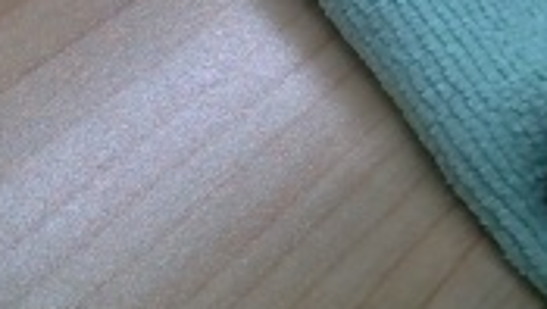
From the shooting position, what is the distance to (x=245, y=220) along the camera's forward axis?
0.327 feet

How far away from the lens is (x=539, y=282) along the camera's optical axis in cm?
9.9

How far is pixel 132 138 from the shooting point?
100 mm

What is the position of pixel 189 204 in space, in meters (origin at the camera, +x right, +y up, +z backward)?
(-0.012, -0.007, -0.099)

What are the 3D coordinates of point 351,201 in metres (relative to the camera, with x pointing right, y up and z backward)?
(0.011, -0.007, -0.104)

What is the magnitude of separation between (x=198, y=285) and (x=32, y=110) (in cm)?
3.6

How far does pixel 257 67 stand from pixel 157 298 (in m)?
0.04

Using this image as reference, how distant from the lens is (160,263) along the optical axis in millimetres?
95

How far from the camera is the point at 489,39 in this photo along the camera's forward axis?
0.10m

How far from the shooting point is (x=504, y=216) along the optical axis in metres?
0.10

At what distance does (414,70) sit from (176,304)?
4.6 cm

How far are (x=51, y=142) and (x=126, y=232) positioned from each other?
0.02 m

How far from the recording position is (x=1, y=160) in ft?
0.31

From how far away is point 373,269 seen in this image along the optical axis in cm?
10.1

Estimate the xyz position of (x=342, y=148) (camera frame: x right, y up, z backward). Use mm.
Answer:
(10, 1, -106)

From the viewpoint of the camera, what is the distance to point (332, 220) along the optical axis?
102 millimetres

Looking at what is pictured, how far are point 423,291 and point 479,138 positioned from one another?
23 mm

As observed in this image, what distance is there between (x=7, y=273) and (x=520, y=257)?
0.228 feet
